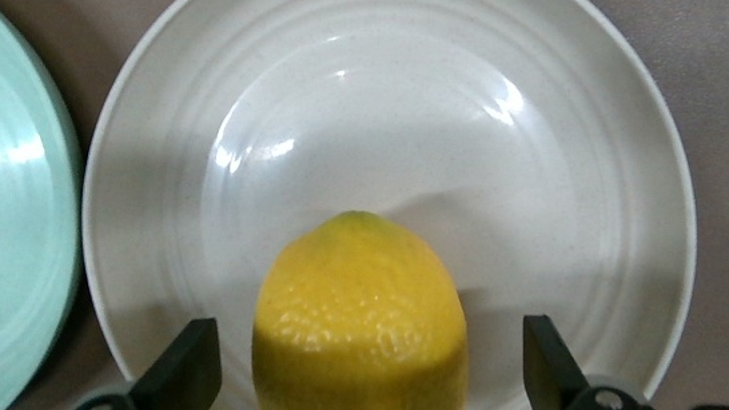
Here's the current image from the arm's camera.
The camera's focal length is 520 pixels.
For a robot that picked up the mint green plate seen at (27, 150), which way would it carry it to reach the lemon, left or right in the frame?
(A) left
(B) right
(B) right

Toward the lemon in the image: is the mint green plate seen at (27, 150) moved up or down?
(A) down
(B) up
(A) down

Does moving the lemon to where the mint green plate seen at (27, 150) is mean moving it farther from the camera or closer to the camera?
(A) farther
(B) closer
(A) farther

